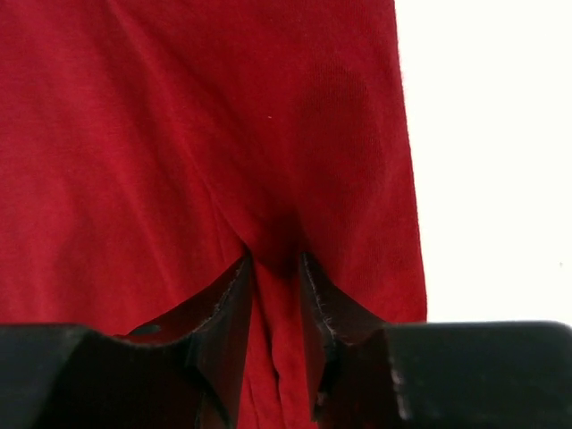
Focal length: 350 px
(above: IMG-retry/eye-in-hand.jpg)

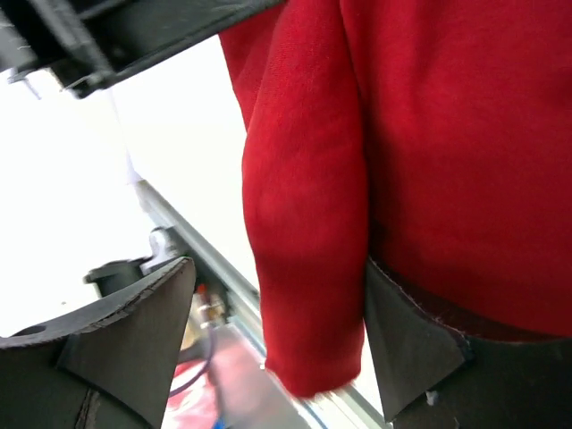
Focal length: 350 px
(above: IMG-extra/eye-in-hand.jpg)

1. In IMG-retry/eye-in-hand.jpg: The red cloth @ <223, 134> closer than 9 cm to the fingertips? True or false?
true
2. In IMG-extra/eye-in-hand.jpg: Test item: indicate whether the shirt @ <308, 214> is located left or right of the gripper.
right
